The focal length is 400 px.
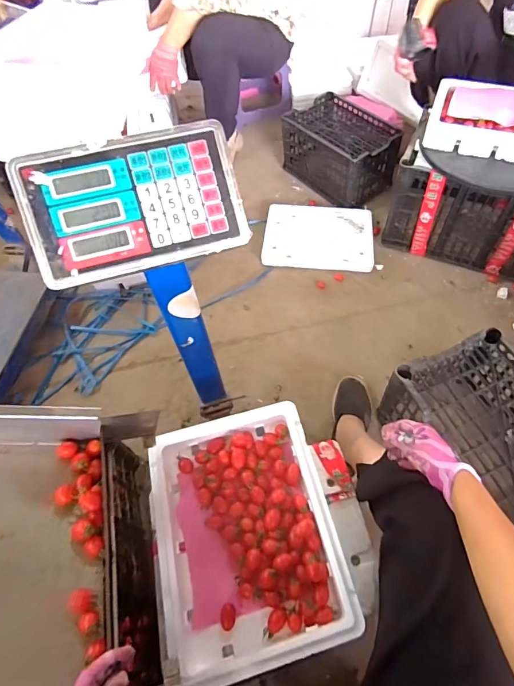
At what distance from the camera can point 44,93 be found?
100.7cm

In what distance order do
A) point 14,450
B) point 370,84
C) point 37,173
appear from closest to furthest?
1. point 37,173
2. point 14,450
3. point 370,84

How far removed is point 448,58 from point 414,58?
0.117 m

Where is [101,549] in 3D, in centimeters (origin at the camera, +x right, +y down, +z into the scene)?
(-19.3, 25.7, 52.5)

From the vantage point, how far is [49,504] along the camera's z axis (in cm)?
56.4

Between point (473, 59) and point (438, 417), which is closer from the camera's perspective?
point (438, 417)

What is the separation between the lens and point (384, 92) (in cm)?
148.6

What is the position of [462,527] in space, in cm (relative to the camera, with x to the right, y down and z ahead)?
(23.9, 21.2, 46.0)

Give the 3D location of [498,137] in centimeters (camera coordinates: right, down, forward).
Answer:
(59.4, -50.5, 91.0)

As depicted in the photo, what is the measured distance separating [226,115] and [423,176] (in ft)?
2.328

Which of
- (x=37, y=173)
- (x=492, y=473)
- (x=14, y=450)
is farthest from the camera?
(x=492, y=473)

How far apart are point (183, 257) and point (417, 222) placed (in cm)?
88.6

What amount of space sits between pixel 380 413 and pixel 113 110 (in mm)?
1198

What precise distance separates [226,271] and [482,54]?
100.4 cm

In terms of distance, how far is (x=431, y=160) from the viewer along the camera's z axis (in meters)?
0.972

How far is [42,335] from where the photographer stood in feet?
3.748

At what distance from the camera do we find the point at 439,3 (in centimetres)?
110.5

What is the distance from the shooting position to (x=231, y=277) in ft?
4.060

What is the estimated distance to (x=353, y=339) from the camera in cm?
110.6

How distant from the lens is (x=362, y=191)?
1304 mm

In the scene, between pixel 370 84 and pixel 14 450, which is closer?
pixel 14 450

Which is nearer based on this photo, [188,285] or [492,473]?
[188,285]

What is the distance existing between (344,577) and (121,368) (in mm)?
883
